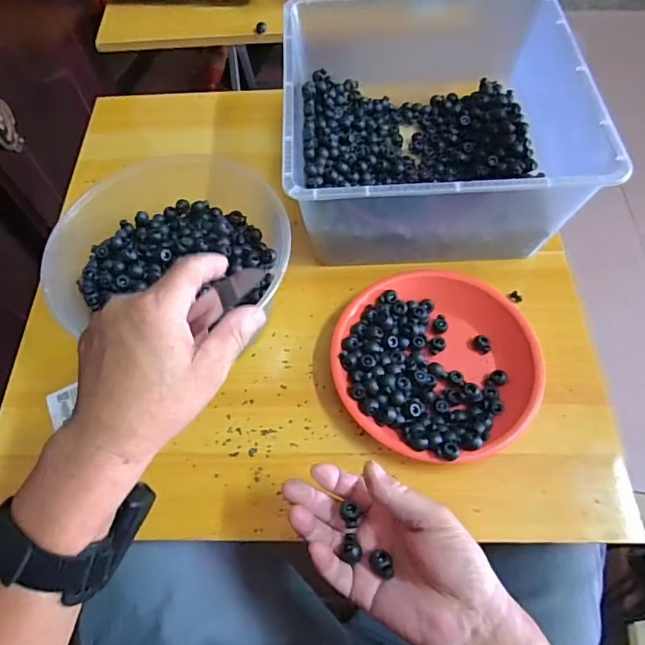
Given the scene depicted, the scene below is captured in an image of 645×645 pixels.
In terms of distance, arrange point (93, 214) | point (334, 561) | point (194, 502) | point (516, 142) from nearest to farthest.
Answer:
point (334, 561) < point (194, 502) < point (93, 214) < point (516, 142)

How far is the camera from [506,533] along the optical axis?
1.410 ft

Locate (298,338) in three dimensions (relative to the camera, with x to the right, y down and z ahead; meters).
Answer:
(-0.025, 0.017, 0.514)

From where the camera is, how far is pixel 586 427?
46.2cm

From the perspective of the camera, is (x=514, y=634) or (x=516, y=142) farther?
(x=516, y=142)

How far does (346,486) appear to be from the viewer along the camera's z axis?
383 mm

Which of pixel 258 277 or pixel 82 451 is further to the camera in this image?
pixel 258 277

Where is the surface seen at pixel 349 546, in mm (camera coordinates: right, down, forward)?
(19, 162, 354)

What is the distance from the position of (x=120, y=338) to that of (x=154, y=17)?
717 millimetres

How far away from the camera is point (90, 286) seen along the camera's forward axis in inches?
18.65

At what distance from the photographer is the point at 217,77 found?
1.248 meters

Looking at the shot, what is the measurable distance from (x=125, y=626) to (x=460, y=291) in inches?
17.61

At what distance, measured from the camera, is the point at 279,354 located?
50.6cm

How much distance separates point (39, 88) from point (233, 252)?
0.435 meters

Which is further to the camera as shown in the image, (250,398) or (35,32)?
(35,32)

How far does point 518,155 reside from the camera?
56.4 cm

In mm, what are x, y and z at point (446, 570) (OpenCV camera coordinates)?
(80, 161, 318)

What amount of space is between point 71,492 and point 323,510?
0.185m

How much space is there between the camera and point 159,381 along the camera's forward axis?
10.80 inches

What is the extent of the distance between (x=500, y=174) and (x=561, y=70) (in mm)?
113

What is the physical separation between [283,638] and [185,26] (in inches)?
33.44

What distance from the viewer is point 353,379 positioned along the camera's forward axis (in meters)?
0.460

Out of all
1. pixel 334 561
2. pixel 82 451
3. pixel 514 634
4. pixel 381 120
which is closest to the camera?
pixel 82 451
